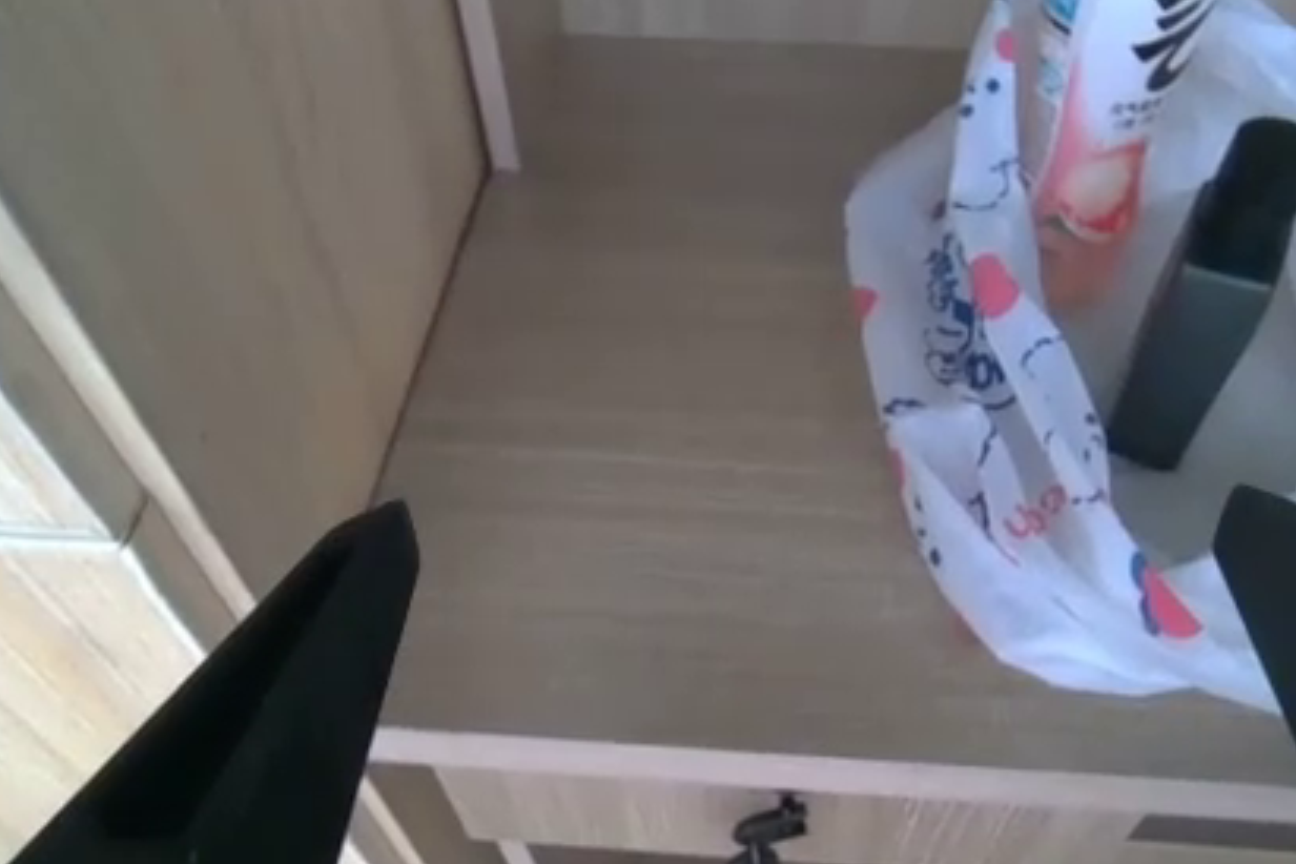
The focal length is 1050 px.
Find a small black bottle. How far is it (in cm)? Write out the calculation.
Pixel: (1225, 269)
Endpoints: (1133, 461), (1292, 125)
Size in the image = √((1292 - 1133)² + (461 - 125)²) = 372 px
Physical size ≈ 13.1 cm
Distance from the camera = focal length · physical size / size in the image = 1050 · 13.1 / 372 = 37.0 cm
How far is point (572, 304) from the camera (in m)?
0.47
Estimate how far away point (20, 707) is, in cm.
35.1
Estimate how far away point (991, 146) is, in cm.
40.6
